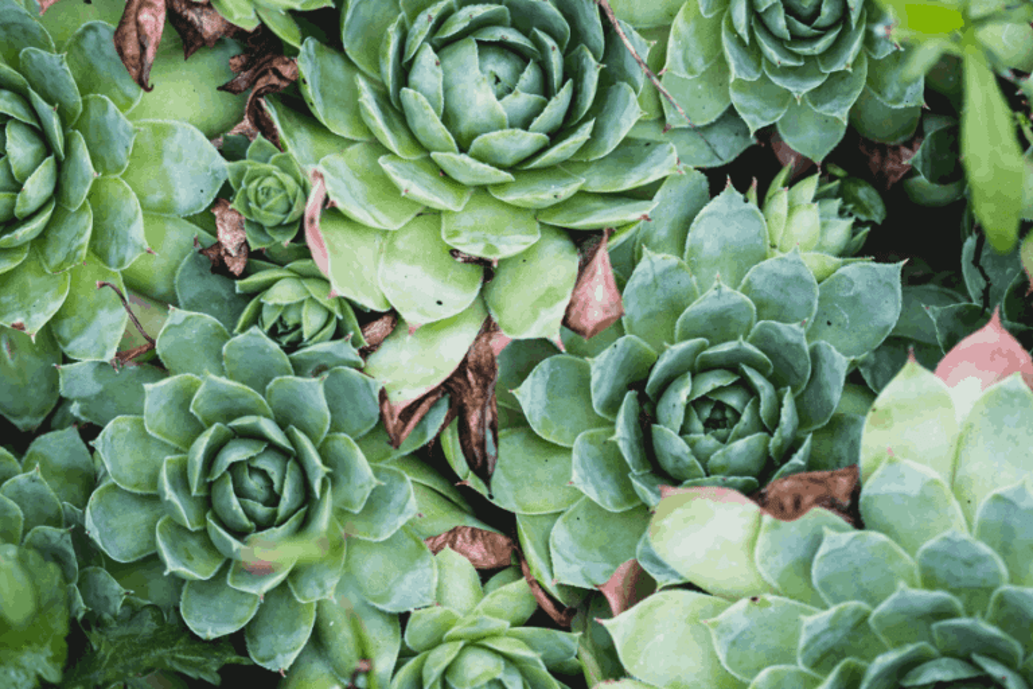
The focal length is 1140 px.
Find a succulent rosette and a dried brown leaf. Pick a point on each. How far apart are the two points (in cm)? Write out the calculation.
Succulent rosette: at (681, 392), depth ≈ 22.7 cm
Dried brown leaf: at (476, 403), depth ≈ 24.3 cm
Difference in the image plane ≈ 4.3 cm
Depth difference = 24.3 - 22.7 = 1.6 cm
Distance = √(difference in the image plane² + depth difference²) = √(4.3² + 1.6²) = 4.6 cm
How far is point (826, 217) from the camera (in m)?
0.257
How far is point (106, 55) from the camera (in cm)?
24.0
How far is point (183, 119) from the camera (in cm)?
24.7
